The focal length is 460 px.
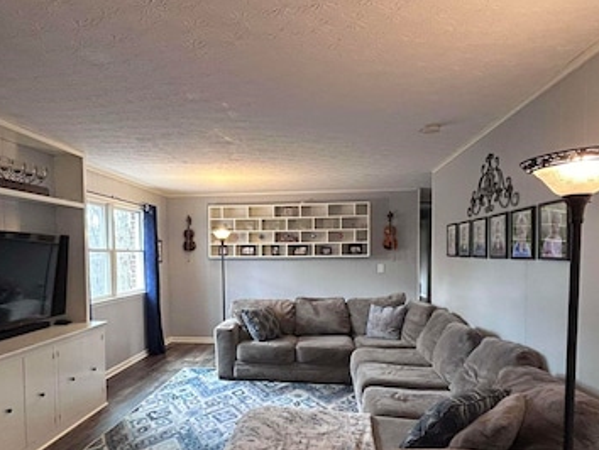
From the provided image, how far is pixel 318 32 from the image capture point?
1918 millimetres

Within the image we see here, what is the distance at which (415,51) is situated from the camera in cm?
215

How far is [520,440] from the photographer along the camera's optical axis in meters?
1.91

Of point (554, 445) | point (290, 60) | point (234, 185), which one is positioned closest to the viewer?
point (554, 445)

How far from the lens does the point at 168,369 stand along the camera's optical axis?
517 cm

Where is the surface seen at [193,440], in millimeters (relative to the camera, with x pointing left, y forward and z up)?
(790, 3175, -1599)

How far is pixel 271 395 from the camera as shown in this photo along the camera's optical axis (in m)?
4.36

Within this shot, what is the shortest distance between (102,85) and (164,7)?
903mm

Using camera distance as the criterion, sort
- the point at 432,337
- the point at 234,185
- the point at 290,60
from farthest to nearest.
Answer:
the point at 234,185
the point at 432,337
the point at 290,60

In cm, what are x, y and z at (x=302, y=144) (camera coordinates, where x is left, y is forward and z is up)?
(0, 382, 64)

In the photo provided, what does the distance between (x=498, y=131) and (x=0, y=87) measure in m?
3.17

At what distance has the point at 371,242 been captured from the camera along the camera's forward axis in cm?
673

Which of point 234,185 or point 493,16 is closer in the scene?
point 493,16

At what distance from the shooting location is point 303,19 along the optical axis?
1.80 metres

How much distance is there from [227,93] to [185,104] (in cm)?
31

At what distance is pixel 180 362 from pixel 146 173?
7.77 ft

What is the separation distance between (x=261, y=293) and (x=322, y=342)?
203cm

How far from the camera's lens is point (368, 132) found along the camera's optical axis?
3.55 m

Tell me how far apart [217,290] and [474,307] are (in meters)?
3.96

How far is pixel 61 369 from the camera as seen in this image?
3.26 meters

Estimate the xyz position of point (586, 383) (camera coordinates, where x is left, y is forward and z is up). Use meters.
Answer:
(-1.33, 2.20, -0.75)

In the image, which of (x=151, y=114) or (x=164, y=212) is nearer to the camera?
(x=151, y=114)

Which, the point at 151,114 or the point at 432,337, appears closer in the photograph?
the point at 151,114
